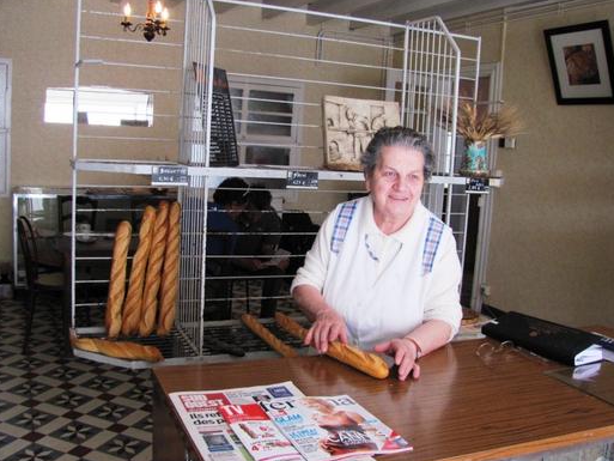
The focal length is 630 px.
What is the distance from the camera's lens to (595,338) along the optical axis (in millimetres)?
1812

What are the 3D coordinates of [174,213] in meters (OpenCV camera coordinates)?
(-0.52, -0.07, 2.48)

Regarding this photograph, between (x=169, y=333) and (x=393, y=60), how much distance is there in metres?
5.66

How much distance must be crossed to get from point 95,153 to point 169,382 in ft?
17.7

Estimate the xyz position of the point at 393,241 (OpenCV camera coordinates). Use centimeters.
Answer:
(26, 3, 188)

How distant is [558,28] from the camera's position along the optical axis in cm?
492

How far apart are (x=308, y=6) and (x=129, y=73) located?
1.99 meters

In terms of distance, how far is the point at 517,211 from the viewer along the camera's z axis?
5478 mm

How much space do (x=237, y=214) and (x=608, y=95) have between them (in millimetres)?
2830

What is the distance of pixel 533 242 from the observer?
17.5ft

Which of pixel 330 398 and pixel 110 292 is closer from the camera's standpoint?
pixel 330 398

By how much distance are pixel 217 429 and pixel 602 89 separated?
14.6 feet

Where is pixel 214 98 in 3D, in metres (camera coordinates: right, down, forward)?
(-0.36, -0.52, 2.50)

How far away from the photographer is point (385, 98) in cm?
719

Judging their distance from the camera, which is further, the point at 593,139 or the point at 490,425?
the point at 593,139

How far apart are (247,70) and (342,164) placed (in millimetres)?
4482

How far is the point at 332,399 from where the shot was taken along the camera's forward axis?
1336 mm

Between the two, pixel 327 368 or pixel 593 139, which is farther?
pixel 593 139

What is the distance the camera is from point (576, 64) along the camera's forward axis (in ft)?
15.9

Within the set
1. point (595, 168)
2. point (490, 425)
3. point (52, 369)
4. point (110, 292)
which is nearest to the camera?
point (490, 425)

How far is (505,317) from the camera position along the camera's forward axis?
197 centimetres

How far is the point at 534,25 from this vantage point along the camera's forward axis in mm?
5277

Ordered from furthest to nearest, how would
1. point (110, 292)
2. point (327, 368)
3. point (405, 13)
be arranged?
1. point (405, 13)
2. point (110, 292)
3. point (327, 368)
